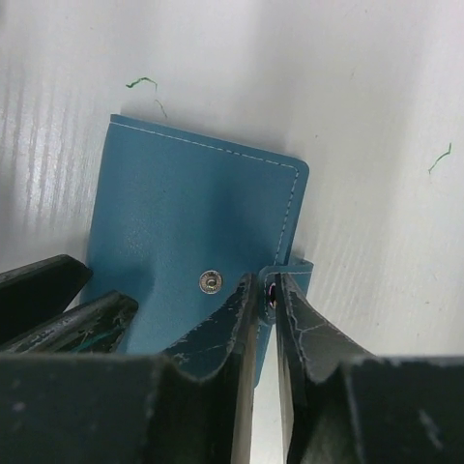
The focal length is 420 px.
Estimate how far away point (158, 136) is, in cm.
15.1
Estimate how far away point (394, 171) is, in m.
0.191
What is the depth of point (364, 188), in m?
0.189
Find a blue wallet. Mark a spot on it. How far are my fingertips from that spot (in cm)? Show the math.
Where the fingertips would meet: pixel (265, 280), depth ≈ 15.0 cm
Blue wallet: pixel (198, 198), depth ≈ 15.6 cm
Forward = object depth − fingertip depth = 15.6 − 15.0 = 0.6 cm
Right of the fingertips ≈ -2.5 cm
Down from the fingertips ≈ -3.0 cm
Straight-line distance = √(forward² + right² + down²) = √(0.6² + (-2.5)² + (-3.0)²) = 4.0 cm
